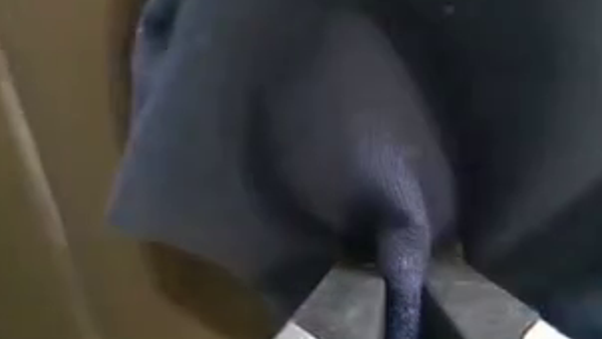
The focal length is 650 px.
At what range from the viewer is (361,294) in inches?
3.22

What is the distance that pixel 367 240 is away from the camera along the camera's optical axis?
10.1cm

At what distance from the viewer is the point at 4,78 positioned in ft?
0.637

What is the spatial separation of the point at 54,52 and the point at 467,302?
0.154 m

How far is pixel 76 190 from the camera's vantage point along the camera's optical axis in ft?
0.656

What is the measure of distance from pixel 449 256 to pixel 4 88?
15.3 centimetres

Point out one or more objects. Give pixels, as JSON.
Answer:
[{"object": "navy towel", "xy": [527, 54]}]

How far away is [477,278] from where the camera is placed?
8.6 cm

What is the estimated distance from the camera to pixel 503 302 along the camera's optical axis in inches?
3.07

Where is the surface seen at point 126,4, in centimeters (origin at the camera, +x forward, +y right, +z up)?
(18.5, -4.9, 4.7)

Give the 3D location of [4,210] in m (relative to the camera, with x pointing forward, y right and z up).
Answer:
(0.204, -0.091, -0.012)

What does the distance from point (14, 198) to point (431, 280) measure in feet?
0.513

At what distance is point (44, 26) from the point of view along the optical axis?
0.622ft

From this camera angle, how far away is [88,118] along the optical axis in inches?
7.66
